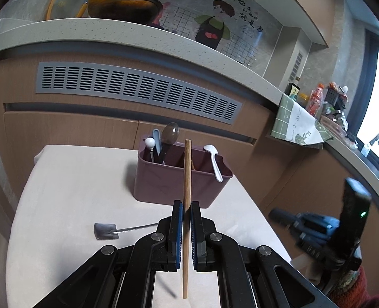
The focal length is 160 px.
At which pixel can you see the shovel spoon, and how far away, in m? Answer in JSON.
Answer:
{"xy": [105, 231], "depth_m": 0.216}

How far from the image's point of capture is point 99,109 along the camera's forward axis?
1.135ft

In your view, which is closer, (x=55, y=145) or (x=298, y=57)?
(x=55, y=145)

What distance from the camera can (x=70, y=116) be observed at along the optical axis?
31.4 centimetres

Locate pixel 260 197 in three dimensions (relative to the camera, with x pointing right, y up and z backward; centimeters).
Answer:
(44.8, -27.0, -91.5)

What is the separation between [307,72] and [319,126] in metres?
0.589

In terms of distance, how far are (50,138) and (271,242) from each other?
2.129 feet

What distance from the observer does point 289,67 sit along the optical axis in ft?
2.826

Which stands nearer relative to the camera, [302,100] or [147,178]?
[147,178]

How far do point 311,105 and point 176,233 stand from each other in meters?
1.126

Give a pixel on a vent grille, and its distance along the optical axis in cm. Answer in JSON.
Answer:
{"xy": [132, 91], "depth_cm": 34.8}

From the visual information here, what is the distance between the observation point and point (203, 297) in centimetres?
17.4

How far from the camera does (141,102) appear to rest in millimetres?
373

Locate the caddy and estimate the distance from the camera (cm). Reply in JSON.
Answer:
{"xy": [158, 184], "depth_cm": 28.5}

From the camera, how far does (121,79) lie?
1.049ft

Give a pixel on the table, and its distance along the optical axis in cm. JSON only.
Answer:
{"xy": [67, 195], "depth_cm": 23.6}

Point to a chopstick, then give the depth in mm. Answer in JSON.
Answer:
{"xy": [187, 174], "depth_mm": 122}

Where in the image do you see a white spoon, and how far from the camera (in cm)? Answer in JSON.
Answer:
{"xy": [215, 167], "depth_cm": 30.7}

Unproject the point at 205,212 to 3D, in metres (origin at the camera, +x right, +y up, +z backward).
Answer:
(0.037, -0.132, -0.341)

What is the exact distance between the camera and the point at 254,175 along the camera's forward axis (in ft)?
2.406

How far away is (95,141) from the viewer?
0.380 m

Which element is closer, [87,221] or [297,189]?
[87,221]

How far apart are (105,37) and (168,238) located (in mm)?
365
